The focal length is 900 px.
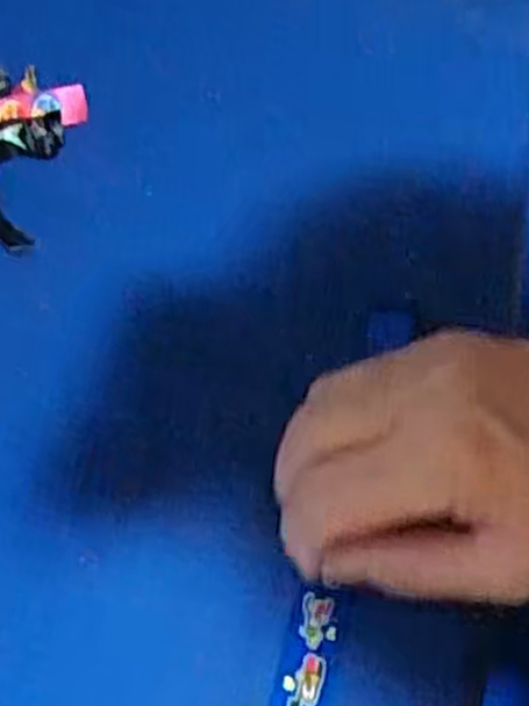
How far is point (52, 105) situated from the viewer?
471mm

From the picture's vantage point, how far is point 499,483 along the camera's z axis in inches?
11.22

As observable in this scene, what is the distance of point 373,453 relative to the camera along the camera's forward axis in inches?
11.41

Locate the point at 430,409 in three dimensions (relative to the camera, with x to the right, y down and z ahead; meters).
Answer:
(0.052, 0.018, 0.288)

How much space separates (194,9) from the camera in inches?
26.30

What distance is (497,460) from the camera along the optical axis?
283 millimetres

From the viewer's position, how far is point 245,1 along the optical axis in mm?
648

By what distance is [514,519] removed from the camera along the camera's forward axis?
11.38 inches

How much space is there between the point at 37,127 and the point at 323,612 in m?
0.279

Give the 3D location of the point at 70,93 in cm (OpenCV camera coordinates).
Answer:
(-10.3, -13.7, 47.2)

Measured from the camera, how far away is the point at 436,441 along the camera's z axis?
282 millimetres

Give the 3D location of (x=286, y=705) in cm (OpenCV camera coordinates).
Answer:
(0.7, 12.1, 31.3)

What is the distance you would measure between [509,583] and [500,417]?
56mm

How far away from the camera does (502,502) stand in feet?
0.941
